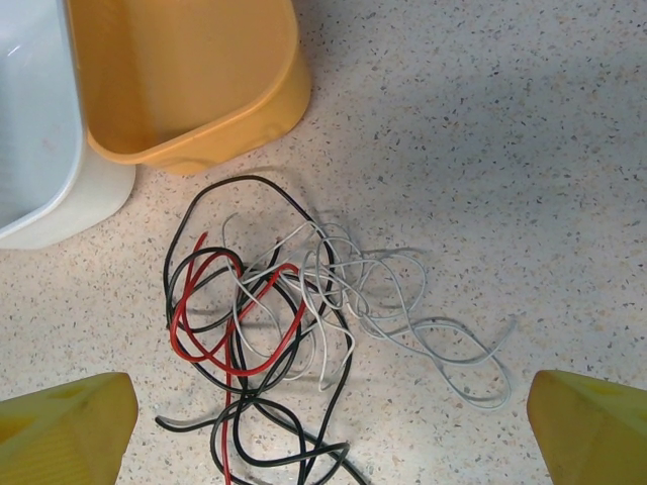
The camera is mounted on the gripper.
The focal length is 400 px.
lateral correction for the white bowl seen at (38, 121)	Left: 27.3 cm
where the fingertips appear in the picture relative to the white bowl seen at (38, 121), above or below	Below
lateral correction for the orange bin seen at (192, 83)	Left: 11.2 cm
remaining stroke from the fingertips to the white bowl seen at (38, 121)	31.5 cm
